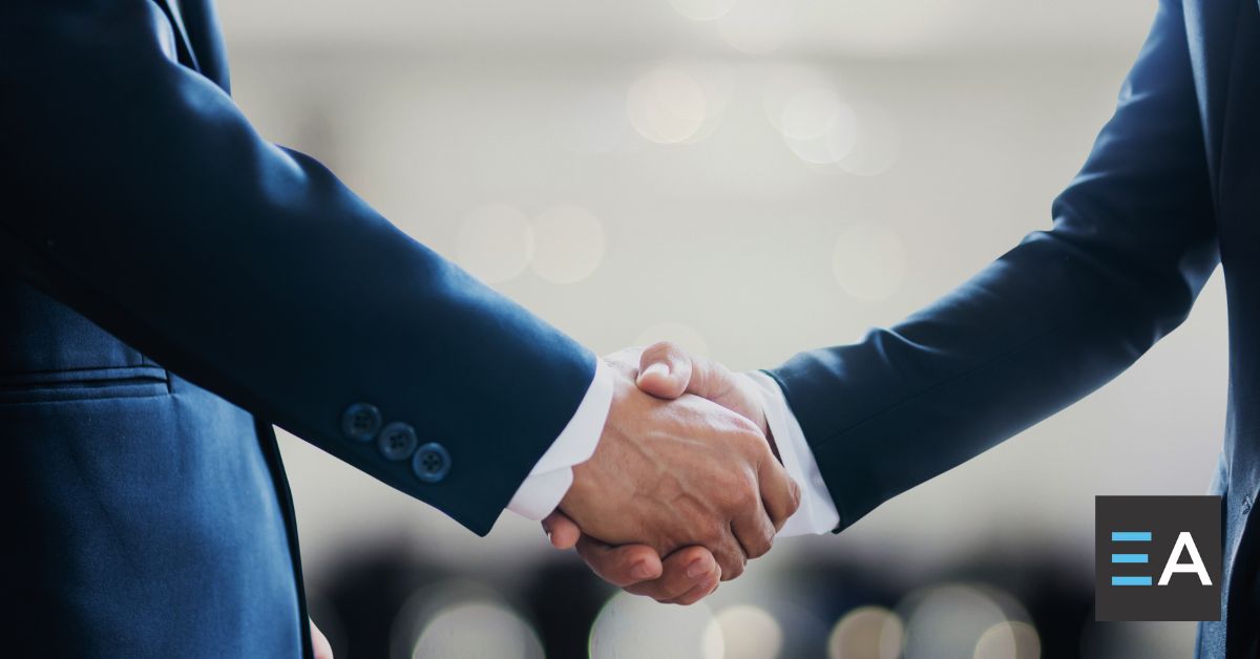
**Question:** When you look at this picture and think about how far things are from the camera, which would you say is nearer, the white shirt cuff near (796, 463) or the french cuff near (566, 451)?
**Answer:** french cuff

